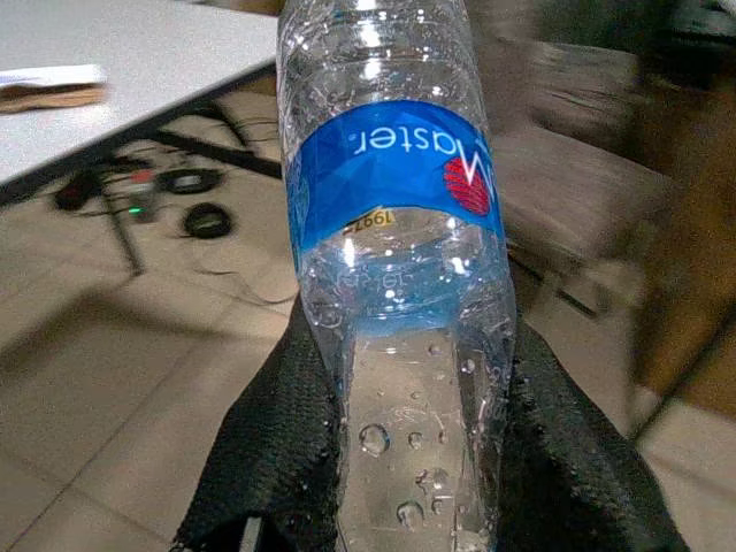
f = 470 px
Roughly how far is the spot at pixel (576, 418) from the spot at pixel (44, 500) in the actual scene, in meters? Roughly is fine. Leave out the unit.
1.06

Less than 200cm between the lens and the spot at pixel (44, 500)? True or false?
true

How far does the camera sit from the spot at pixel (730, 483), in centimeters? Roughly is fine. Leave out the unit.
87

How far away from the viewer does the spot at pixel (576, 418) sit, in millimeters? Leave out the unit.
63

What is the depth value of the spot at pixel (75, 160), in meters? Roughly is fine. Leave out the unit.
0.36

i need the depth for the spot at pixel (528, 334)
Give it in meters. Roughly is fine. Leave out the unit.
0.08

